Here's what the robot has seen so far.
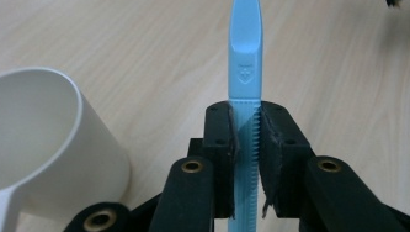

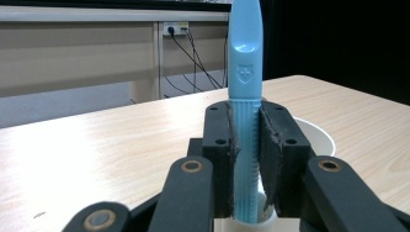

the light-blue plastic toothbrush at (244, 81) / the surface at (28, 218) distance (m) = 0.234
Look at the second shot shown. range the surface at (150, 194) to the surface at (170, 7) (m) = 0.851
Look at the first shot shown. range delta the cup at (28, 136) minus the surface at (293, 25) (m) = -0.109
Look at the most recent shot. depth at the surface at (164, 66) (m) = 1.416
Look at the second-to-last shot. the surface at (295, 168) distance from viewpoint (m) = 0.074
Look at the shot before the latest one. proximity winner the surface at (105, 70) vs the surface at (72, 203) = surface at (72, 203)
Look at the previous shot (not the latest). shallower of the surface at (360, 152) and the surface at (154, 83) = surface at (360, 152)
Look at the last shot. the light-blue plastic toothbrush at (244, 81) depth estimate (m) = 0.094
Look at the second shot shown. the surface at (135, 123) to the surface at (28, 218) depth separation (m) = 0.166
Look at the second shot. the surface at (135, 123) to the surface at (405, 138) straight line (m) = 0.398
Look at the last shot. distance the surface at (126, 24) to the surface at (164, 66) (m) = 0.288
